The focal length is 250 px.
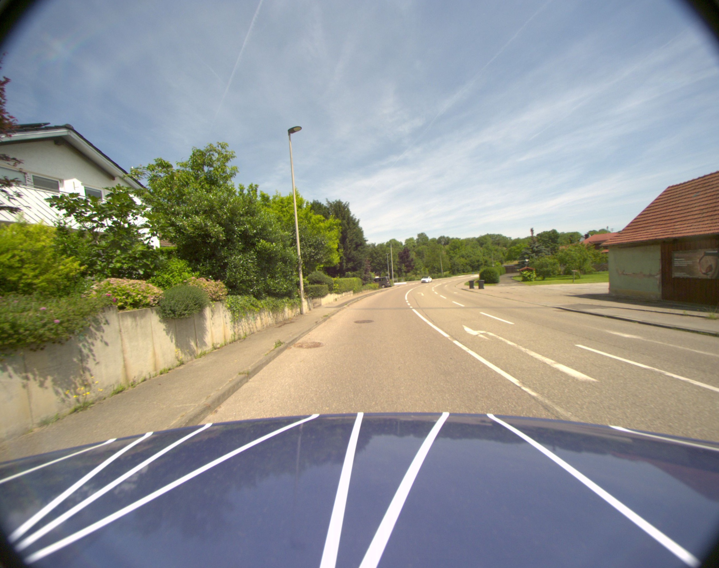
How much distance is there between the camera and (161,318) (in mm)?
4159

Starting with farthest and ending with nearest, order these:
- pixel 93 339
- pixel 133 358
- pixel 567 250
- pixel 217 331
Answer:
pixel 567 250, pixel 217 331, pixel 133 358, pixel 93 339

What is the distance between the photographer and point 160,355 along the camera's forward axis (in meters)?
4.21

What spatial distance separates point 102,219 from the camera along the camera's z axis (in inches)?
178

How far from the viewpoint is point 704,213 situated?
1390cm

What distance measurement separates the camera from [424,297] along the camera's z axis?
23878mm

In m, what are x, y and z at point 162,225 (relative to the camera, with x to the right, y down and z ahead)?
(-4.60, -1.42, 5.85)

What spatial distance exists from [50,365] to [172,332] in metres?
1.76

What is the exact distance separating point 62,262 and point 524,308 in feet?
57.5

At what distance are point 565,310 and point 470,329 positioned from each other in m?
7.07

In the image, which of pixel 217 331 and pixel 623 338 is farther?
pixel 623 338

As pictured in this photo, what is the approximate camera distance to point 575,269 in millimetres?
38124

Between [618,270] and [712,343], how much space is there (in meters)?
16.1

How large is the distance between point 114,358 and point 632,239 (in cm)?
2639

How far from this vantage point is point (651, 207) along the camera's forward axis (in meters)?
18.5

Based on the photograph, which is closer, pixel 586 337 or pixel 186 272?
pixel 186 272

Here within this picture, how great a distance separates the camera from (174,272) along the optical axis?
559cm

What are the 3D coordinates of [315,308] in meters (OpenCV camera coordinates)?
(-2.56, 1.23, 14.27)

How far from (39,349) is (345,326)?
25.0 feet

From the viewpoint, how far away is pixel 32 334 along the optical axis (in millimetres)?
2525

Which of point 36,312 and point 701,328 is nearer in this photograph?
point 36,312

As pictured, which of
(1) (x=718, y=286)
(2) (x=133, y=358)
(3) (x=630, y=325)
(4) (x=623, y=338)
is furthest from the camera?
(1) (x=718, y=286)

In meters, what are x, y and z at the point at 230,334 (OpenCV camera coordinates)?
(-3.26, 1.19, 6.34)
